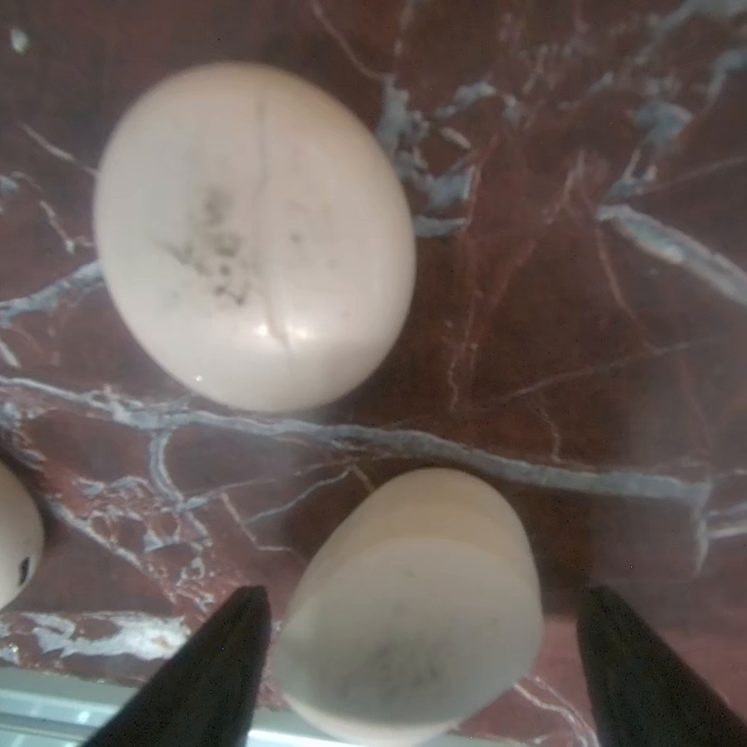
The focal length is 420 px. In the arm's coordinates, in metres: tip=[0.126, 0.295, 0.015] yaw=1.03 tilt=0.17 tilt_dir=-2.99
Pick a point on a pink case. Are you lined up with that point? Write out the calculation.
Pink case: at (409, 646)
Where the gripper would land: (422, 606)
Gap right in the image: about -0.001 m
Gap up in the image: about 0.011 m, after correcting for the viewing angle (in raw pixels, the point is below the landing spot)
Image right, in the arm's axes = (cos(yaw), sin(yaw)) = (cos(1.03), sin(1.03)) = (0.515, 0.857)
Image up, in the arm's axes = (-sin(yaw), cos(yaw)) = (-0.857, 0.515)
Move = gap right * image right + gap up * image up = -0.001 * (0.515, 0.857) + 0.011 * (-0.857, 0.515) = (-0.010, 0.005) m
Goal = tip + move = (0.126, 0.295) + (-0.010, 0.005) = (0.116, 0.300) m
Length of the move = sqrt((-0.010)^2 + 0.005^2) = 0.011 m
Lined up (within 0.02 m)? 0.011 < 0.02, so yes
